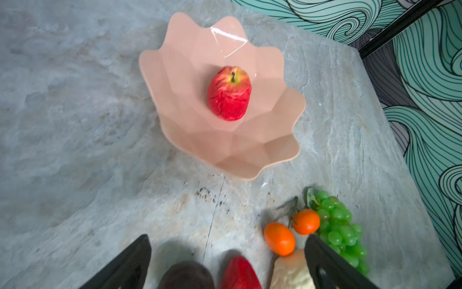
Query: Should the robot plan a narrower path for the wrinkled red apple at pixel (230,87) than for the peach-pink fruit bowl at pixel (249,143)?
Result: Yes.
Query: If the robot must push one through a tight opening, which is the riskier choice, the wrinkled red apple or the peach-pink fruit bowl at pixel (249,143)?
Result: The peach-pink fruit bowl.
